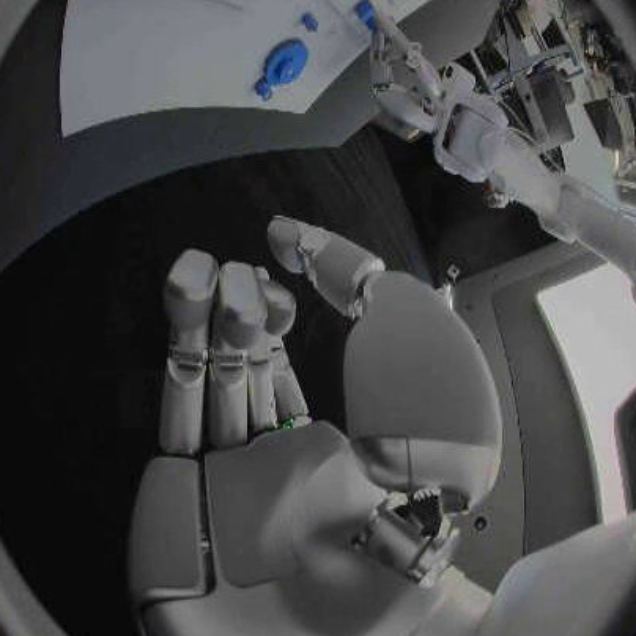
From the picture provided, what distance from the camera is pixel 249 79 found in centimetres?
19.1

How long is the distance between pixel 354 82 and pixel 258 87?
264mm

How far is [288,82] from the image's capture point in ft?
0.700

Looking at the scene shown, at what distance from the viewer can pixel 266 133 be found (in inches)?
13.81

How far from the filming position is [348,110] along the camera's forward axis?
0.469m

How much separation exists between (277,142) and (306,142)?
0.137 meters

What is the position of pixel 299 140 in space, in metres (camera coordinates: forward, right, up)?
(0.488, -0.047, 0.379)

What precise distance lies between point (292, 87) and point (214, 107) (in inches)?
5.14

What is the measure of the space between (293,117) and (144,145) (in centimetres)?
29.9

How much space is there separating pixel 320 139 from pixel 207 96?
0.471 m

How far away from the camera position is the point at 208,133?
0.785 ft

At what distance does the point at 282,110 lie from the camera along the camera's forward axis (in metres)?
0.313

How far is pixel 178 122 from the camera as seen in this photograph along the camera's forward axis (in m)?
0.180

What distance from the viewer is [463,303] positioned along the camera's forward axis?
2608 millimetres

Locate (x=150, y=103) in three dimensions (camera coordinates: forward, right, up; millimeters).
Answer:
(126, -168, 169)

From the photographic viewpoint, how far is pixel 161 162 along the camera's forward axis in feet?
0.713

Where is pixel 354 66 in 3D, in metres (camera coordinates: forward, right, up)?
(0.284, 0.073, 0.377)
